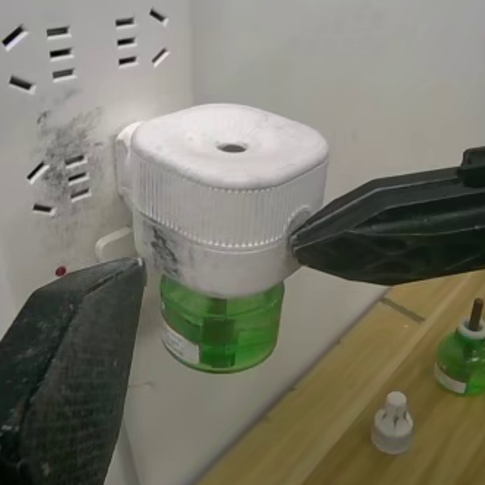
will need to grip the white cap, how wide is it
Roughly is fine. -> The width across the white cap works out to 3 centimetres.
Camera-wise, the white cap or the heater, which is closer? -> In the comparison between the white cap and the heater, the closer to the camera is the heater.
